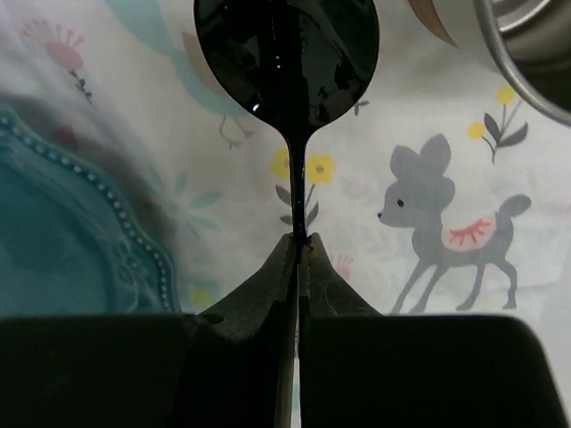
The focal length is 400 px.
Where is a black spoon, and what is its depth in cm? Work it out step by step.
Location: (286, 18)
Edge pixels: (242, 105), (377, 38)
Apparent span = √((377 - 242)² + (105 - 38)²) = 151 px
Physical span ≈ 4.1 cm
Distance from the camera = focal length × physical span / apparent span = 400 × 4.1 / 151 = 10.9 cm
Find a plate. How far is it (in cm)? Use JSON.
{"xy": [71, 252], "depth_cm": 17.8}
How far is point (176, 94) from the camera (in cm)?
15.2
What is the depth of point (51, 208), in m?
0.165
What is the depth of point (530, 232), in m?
0.197
